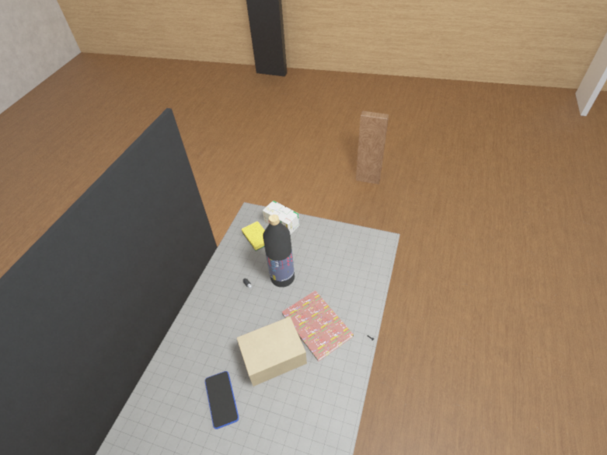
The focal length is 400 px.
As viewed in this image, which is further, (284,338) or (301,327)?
(301,327)

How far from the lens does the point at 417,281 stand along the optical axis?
232.6 centimetres

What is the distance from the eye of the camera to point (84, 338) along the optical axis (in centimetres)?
124.6

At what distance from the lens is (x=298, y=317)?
128.9 centimetres

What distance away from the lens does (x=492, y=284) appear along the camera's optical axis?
7.511 ft

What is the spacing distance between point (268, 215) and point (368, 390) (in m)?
1.027

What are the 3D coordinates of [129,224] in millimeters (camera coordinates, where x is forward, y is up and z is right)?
(1342, 10, -590)

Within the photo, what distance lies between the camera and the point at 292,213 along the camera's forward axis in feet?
5.011

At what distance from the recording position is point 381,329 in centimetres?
213.3

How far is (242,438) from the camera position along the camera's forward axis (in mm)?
1071

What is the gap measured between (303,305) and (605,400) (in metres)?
1.607

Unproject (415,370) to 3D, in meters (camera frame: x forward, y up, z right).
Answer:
(1.976, -0.718, 0.561)

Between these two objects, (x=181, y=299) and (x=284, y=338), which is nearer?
(x=284, y=338)

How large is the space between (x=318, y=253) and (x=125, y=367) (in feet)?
2.761

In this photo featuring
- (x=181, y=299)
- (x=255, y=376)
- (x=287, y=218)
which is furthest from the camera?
(x=181, y=299)

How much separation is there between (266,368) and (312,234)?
583 millimetres

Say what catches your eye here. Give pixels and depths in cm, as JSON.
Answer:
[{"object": "box", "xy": [272, 351], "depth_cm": 114.5}, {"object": "book", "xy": [318, 325], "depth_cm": 126.8}, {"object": "bottle", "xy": [278, 253], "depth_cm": 124.2}, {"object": "phone", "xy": [221, 400], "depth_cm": 113.3}]

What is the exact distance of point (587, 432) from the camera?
1759mm
